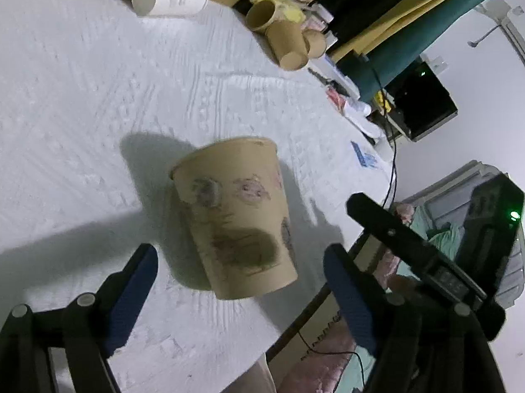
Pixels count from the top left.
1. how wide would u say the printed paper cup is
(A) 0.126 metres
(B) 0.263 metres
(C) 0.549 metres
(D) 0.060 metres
(D)
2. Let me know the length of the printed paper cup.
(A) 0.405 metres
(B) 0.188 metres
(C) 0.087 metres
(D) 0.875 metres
(C)
